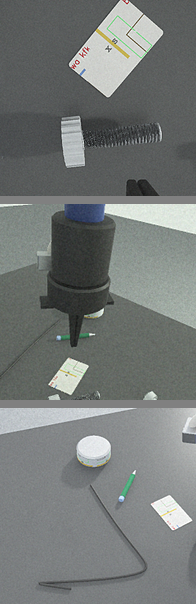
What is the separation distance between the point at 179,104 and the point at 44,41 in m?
0.153

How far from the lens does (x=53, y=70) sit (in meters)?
0.252

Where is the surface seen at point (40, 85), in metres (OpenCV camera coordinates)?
(-0.059, -0.013, 0.253)

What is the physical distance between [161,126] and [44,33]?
15.5 centimetres

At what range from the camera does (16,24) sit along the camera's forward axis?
0.796 feet

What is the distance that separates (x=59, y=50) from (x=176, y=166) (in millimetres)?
175

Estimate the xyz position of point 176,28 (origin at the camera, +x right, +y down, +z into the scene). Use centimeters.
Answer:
(7.7, -6.9, 25.4)

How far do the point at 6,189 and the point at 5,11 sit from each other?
188 millimetres

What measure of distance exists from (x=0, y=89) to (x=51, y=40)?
0.073 metres

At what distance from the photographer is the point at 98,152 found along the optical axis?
0.268 metres

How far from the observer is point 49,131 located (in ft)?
0.857

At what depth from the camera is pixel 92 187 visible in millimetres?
274

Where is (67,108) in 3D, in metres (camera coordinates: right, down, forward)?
(-0.032, 0.010, 0.259)

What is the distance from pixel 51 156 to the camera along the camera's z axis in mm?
265

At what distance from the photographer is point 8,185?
26.7 cm

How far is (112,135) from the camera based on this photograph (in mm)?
237

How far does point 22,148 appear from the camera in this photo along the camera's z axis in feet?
0.860
